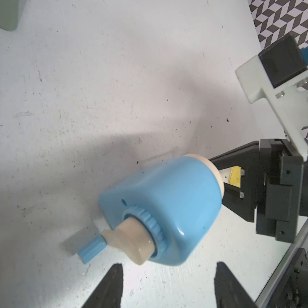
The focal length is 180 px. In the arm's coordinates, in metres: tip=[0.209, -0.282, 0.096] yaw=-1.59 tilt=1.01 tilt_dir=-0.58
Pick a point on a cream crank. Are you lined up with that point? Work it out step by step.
Cream crank: at (131, 243)
Spot straight below the gripper: (147, 264)
Offset right in the image: about -0.012 m
Offset up in the image: about 0.011 m
Image right, in the arm's axes = (cos(yaw), sin(yaw)) = (cos(-1.59), sin(-1.59)) = (-0.019, -1.000)
Image up, in the arm's axes = (-sin(yaw), cos(yaw)) = (1.000, -0.019)
Move = offset right * image right + offset up * image up = -0.012 * (-0.019, -1.000) + 0.011 * (1.000, -0.019) = (0.011, 0.012) m
Target = tip + move = (0.209, -0.282) + (0.011, 0.012) = (0.220, -0.270) m
Distance to move = sqrt(0.011^2 + 0.012^2) = 0.016 m
Lined up (within 0.02 m)? 0.016 < 0.02, so yes
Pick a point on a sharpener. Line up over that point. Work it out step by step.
Sharpener: at (165, 202)
Spot straight below the gripper: (147, 264)
Offset right in the image: about 0.001 m
Offset up in the image: about 0.031 m
Image right, in the arm's axes = (cos(yaw), sin(yaw)) = (cos(-1.59), sin(-1.59)) = (-0.019, -1.000)
Image up, in the arm's axes = (-sin(yaw), cos(yaw)) = (1.000, -0.019)
Move = offset right * image right + offset up * image up = 0.001 * (-0.019, -1.000) + 0.031 * (1.000, -0.019) = (0.031, -0.002) m
Target = tip + move = (0.209, -0.282) + (0.031, -0.002) = (0.240, -0.284) m
Distance to move = sqrt(0.031^2 + (-0.002)^2) = 0.031 m
Lined up before the move (within 0.02 m)? 0.031 >= 0.02, so no
